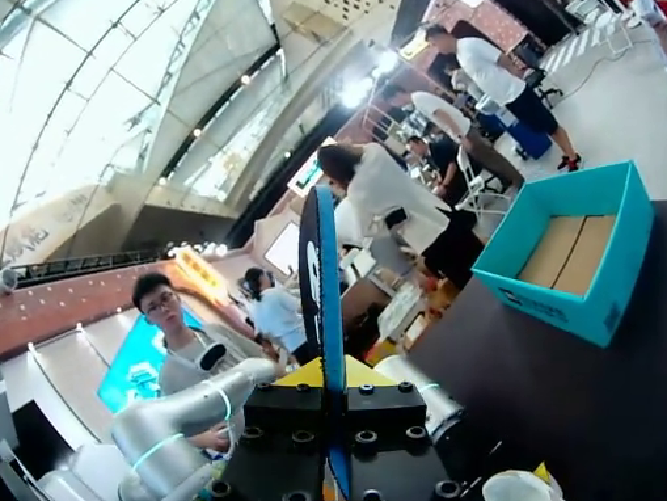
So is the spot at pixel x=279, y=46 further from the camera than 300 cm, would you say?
yes
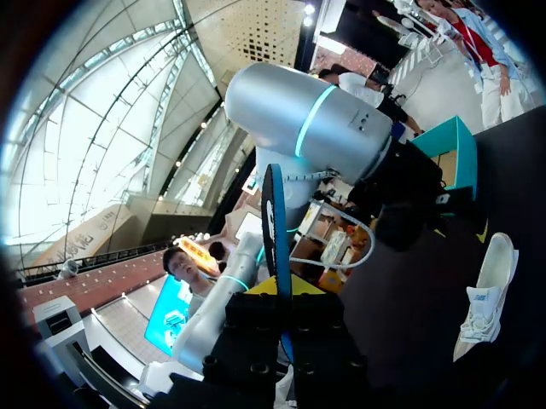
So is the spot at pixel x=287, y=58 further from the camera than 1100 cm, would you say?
no
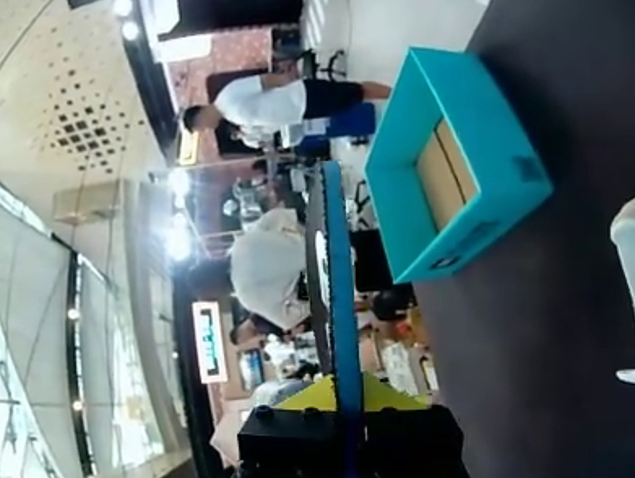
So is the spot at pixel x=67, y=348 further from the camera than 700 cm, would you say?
no
